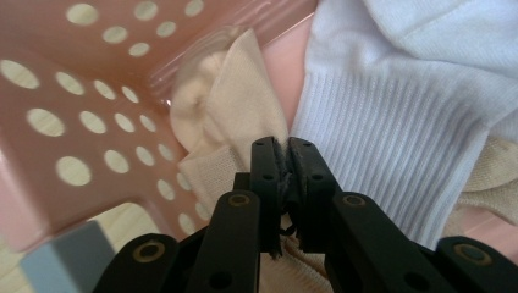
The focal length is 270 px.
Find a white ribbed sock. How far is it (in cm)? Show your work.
Location: (400, 112)
Endpoints: (305, 80), (473, 164)
Apparent size = sqrt((473 - 305)**2 + (164 - 80)**2) = 188 px
Actual size ~ 7.1 cm
Depth = focal length * actual size / apparent size = 270 * 7.1 / 188 = 10.2 cm
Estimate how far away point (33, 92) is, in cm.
7.2
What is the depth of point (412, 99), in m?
0.093
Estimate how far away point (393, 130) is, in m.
0.100
